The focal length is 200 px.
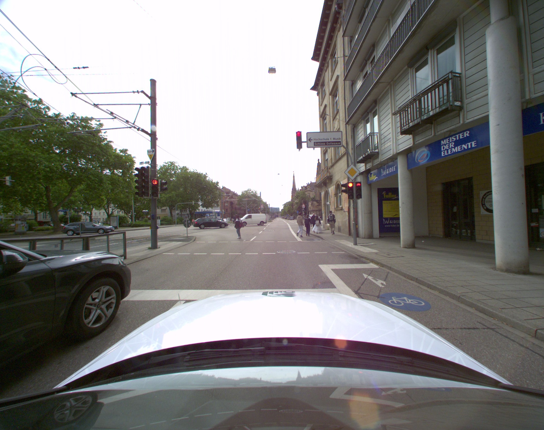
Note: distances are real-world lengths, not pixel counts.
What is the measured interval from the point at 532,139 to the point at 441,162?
3958 millimetres

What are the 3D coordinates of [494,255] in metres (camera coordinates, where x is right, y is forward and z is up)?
(5.25, 4.89, -0.99)

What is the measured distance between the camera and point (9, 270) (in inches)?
71.7

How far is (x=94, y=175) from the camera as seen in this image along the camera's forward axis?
29.3m

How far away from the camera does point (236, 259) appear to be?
23.4ft

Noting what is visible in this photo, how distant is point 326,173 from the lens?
57.7 ft

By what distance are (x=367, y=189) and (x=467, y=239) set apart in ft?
16.8

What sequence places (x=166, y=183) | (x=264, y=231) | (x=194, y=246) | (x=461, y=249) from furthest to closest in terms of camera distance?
(x=264, y=231), (x=194, y=246), (x=166, y=183), (x=461, y=249)

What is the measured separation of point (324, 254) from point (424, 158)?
4995 mm

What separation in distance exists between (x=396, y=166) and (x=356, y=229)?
473 cm

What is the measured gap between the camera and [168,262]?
22.2 ft

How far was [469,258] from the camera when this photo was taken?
596 centimetres

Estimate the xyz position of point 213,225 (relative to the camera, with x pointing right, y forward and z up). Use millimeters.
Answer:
(-8416, 27486, -1611)

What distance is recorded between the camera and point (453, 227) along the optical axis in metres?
11.0

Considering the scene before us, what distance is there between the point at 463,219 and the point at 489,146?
714cm

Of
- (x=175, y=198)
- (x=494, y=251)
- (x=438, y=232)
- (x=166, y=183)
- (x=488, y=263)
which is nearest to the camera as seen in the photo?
(x=494, y=251)

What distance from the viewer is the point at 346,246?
9610mm

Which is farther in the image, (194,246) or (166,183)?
(194,246)

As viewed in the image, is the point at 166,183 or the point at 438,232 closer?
the point at 166,183

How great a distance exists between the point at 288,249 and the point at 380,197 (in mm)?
7030

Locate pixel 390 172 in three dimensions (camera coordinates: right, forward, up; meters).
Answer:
(5.40, 9.63, 1.94)

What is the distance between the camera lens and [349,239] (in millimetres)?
12209
